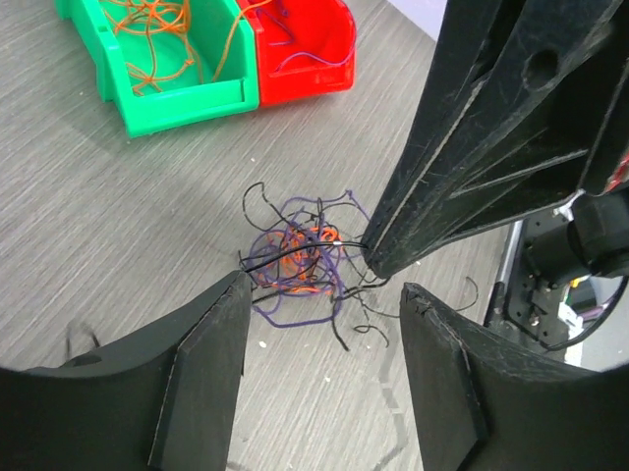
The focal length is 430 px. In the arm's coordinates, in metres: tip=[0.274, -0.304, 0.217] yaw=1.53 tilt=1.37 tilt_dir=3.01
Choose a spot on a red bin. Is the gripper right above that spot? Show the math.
Red bin: at (306, 29)
Spot straight below the gripper: (218, 376)
Offset right in the image ≈ 0.047 m
Offset up in the image ≈ 0.370 m
Image right, in the arm's axes = (cos(yaw), sin(yaw)) = (cos(1.53), sin(1.53)) = (0.041, 0.999)
Image up, in the arm's axes = (-sin(yaw), cos(yaw)) = (-0.999, 0.041)
Move = offset right × image right + offset up × image up = 0.047 × (0.041, 0.999) + 0.370 × (-0.999, 0.041) = (-0.368, 0.062) m
Target = tip + move = (0.274, -0.304) + (-0.368, 0.062) = (-0.094, -0.242) m
Distance to move = √((-0.368)² + 0.062²) = 0.373 m
Lined up (within 0.02 m)? 0.373 ≥ 0.02, so no
